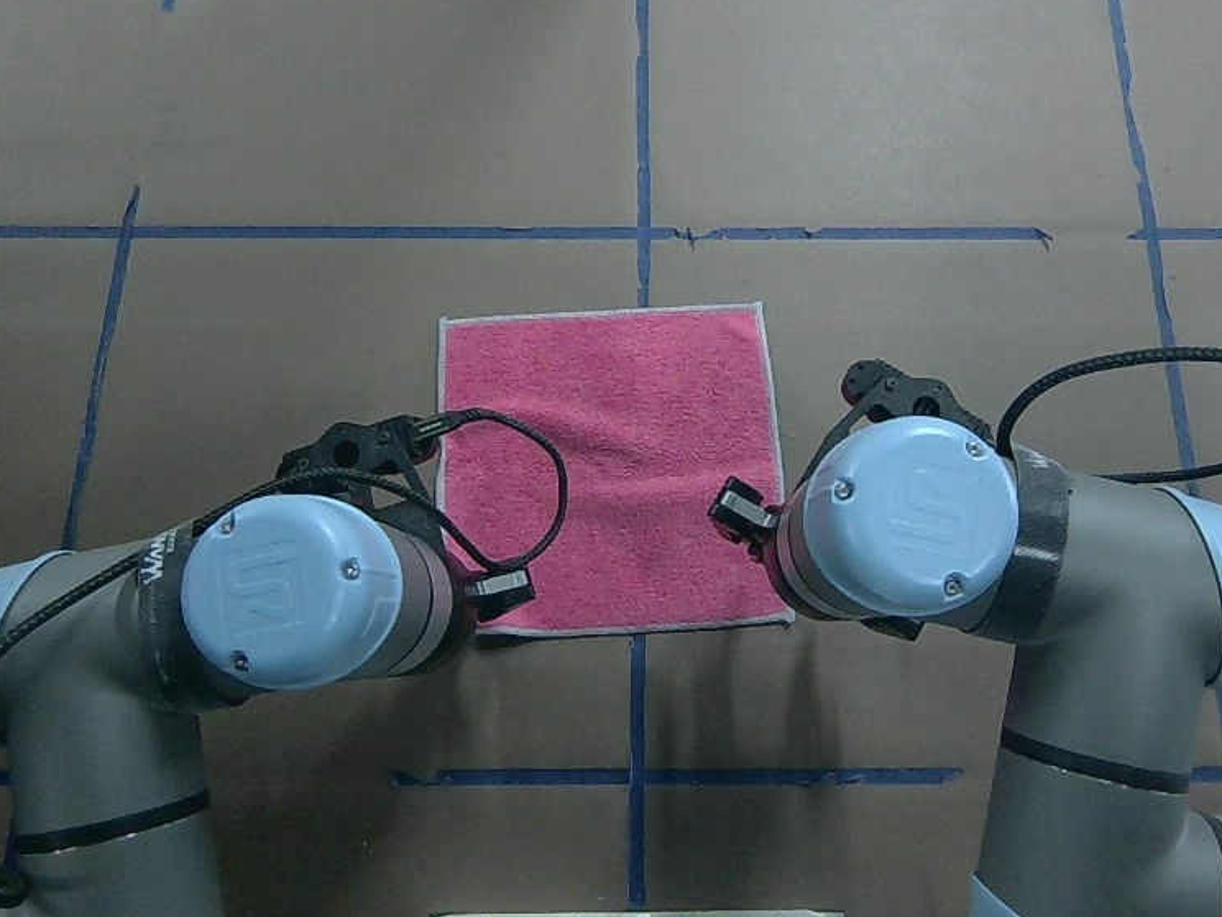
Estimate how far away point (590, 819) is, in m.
0.74
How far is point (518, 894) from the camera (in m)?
0.73
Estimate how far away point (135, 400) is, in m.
0.85
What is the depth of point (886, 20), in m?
0.97
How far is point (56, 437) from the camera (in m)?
0.83
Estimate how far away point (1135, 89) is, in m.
0.94
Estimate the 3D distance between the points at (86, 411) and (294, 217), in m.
0.21
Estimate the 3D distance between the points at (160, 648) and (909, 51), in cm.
74.7
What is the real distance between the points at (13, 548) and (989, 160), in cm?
78.5
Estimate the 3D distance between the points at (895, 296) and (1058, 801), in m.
0.49
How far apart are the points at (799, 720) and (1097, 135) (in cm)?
52.5
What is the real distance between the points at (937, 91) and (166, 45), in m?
0.64
